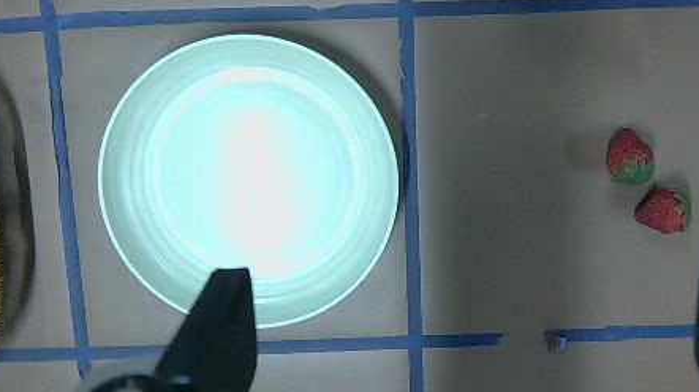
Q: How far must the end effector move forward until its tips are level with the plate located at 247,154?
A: About 33.1 centimeters.
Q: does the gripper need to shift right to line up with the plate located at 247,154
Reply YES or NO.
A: NO.
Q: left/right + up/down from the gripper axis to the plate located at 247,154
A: 13.6 centimeters to the left, 6.0 centimeters down.
